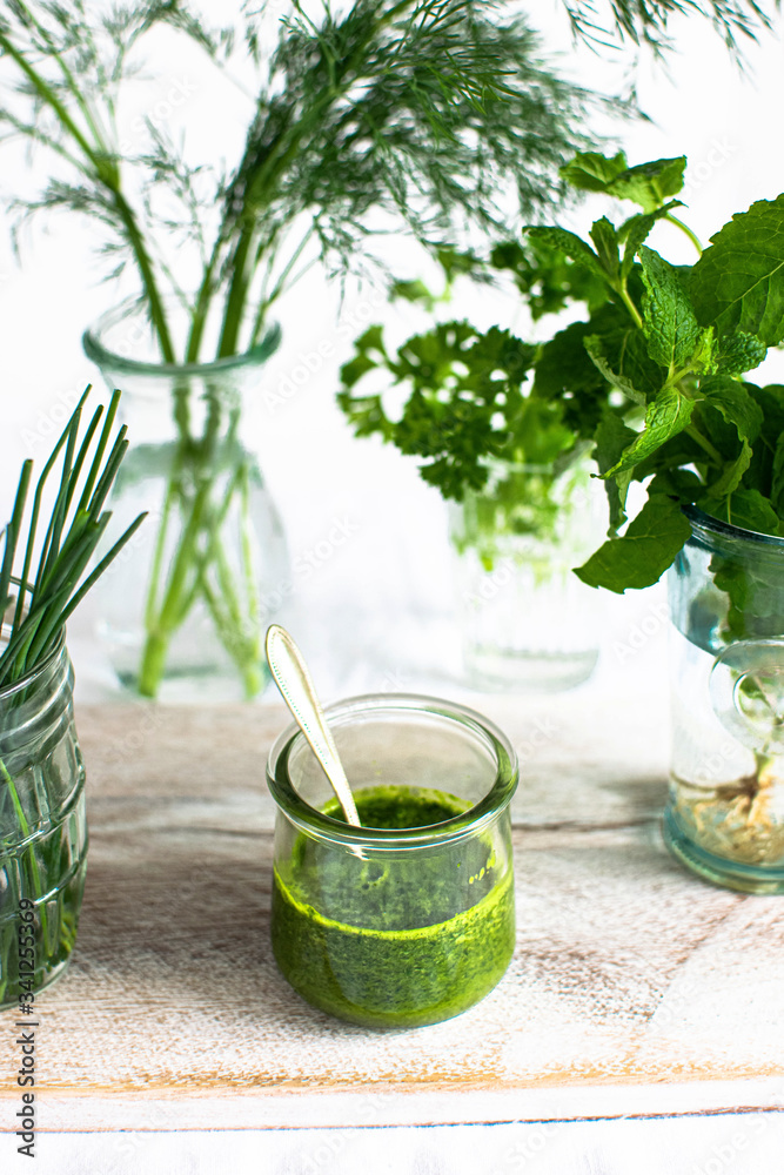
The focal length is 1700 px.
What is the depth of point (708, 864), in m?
0.566
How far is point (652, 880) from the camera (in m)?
0.568
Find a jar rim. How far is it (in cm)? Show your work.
Position in the image: (396, 834)
Edges: (267, 783), (516, 769)
Span in the image = √((516 - 267)² + (783 - 769)²) = 249 px
True span ≈ 7.2 cm
Distance = focal length × true span / span in the image = 1700 × 7.2 / 249 = 49.2 cm
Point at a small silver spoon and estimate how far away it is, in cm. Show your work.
Position in the image: (307, 711)
Edges: (272, 624), (359, 826)
Span in the image = √((359 - 272)² + (826 - 624)²) = 220 px
True span ≈ 6.4 cm
Distance = focal length × true span / span in the image = 1700 × 6.4 / 220 = 49.5 cm
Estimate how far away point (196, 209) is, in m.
0.628
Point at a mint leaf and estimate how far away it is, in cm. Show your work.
Position in the image: (667, 314)
Edges: (652, 249), (678, 368)
Span in the image = √((678 - 652)² + (368 - 249)²) = 122 px
True span ≈ 3.2 cm
Distance = focal length × true span / span in the image = 1700 × 3.2 / 122 = 44.6 cm
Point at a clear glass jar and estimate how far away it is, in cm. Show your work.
Position in the image: (189, 521)
Edges: (172, 316), (200, 700)
Span in the image = √((200 - 172)² + (700 - 316)²) = 385 px
True span ≈ 15.4 cm
Distance = focal length × true span / span in the image = 1700 × 15.4 / 385 = 68.0 cm
